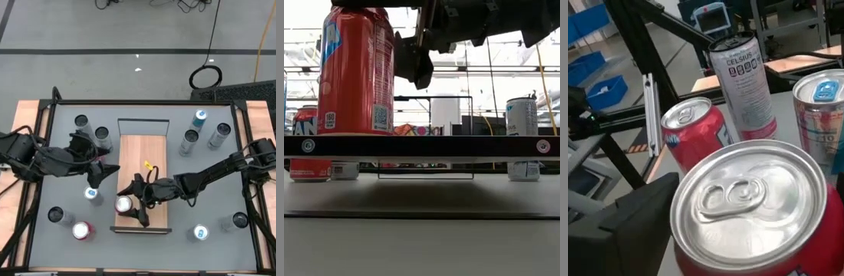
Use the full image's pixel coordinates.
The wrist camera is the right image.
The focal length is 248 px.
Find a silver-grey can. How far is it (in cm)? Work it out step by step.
Pixel: (744, 77)
Edge pixels: (722, 93), (766, 82)
Size in the image = sqrt((766 - 722)^2 + (93 - 82)^2) = 45 px
Actual size ≈ 5.4 cm
Distance from the camera = focal length * actual size / size in the image = 248 * 5.4 / 45 = 29.8 cm
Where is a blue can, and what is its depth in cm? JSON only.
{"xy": [832, 115], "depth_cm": 17.3}
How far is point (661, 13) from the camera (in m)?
0.39
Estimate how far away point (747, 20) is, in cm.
250.0
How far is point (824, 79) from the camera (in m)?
0.20
